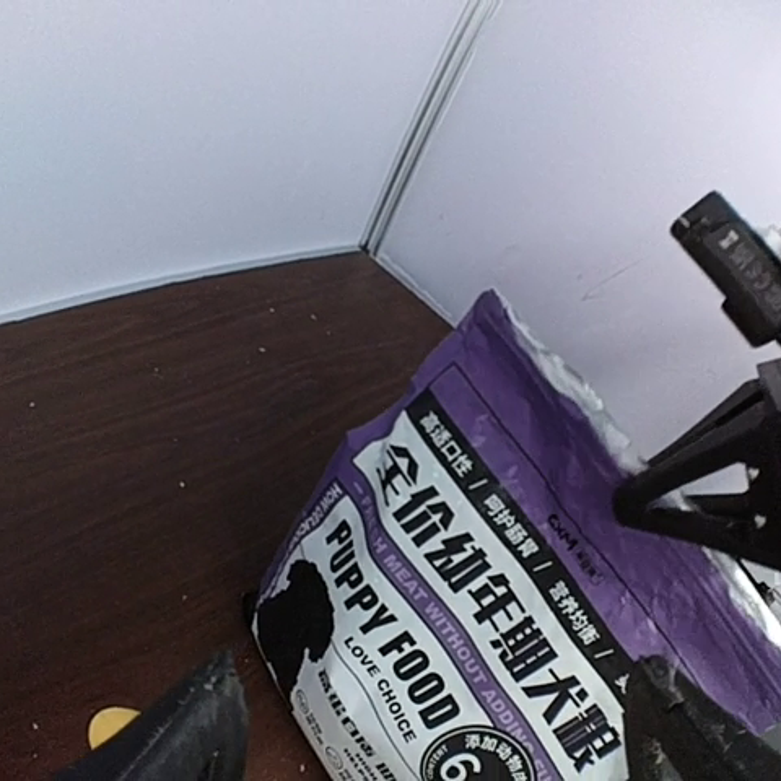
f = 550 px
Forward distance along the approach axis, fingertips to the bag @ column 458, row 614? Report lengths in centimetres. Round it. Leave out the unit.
14

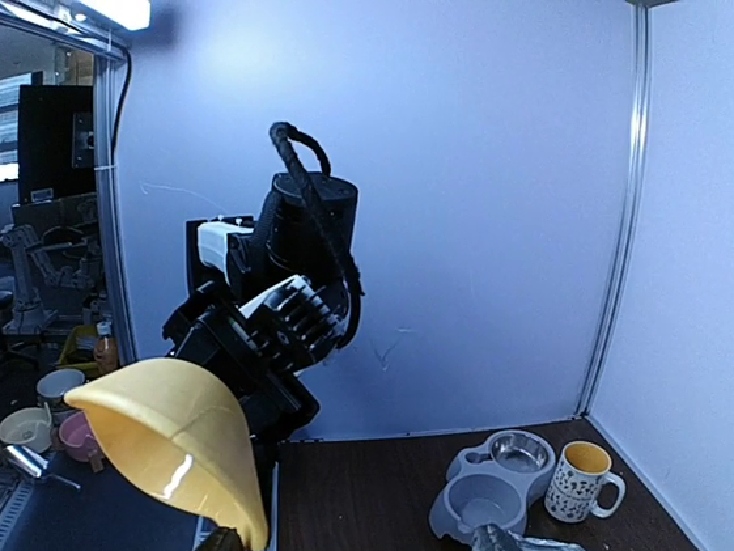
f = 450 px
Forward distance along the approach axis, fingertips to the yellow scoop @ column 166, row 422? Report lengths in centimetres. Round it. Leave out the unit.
2

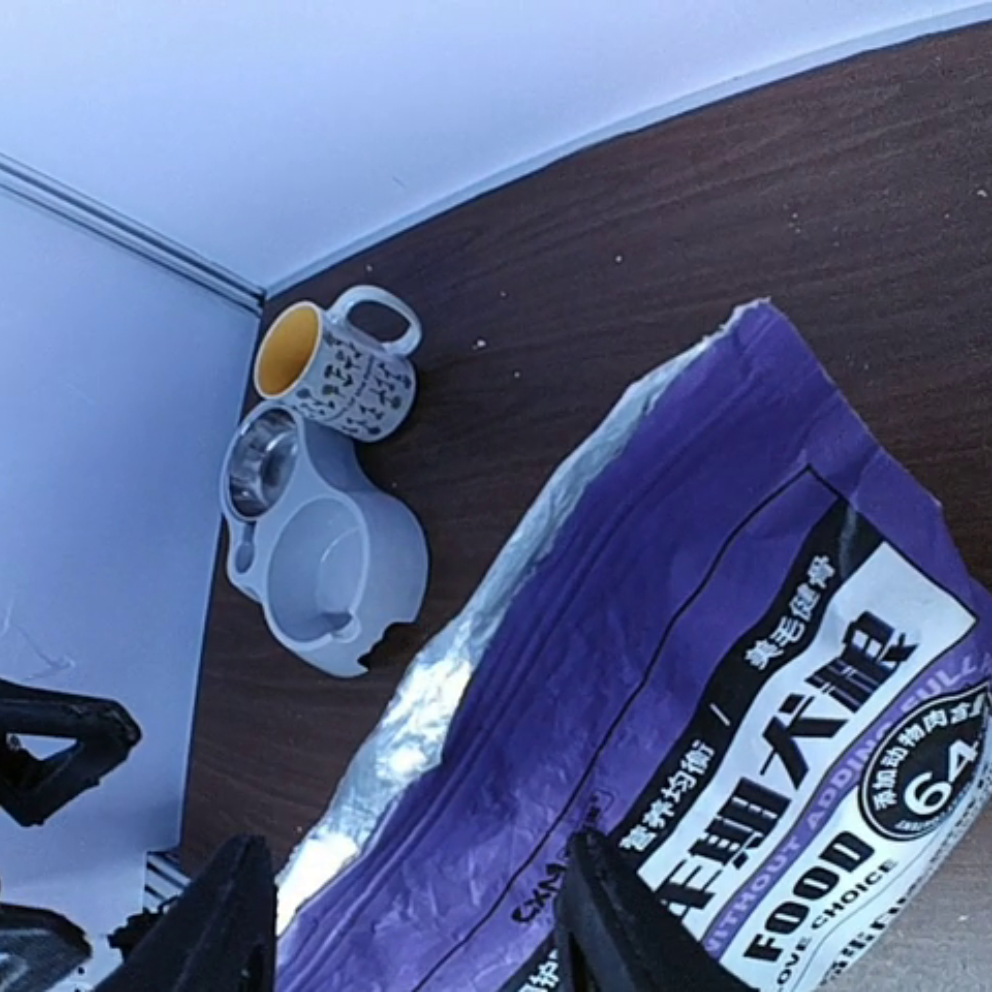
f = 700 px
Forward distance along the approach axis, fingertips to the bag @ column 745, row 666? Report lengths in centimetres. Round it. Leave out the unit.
6

